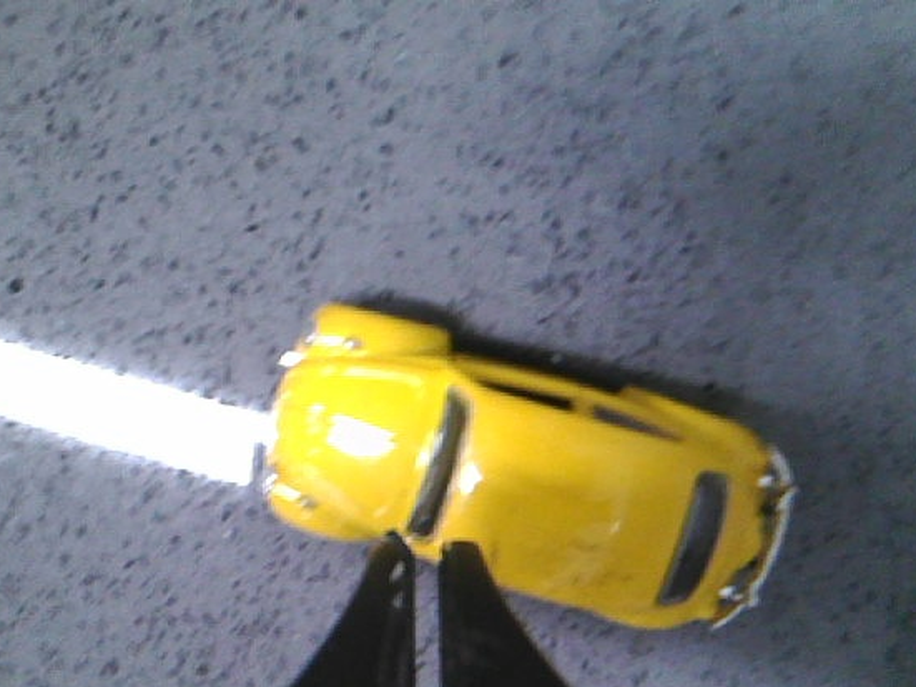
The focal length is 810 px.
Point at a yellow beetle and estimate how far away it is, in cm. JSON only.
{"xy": [630, 506], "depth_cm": 14.9}
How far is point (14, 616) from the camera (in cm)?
19.6
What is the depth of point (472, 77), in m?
0.181
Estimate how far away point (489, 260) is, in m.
0.185
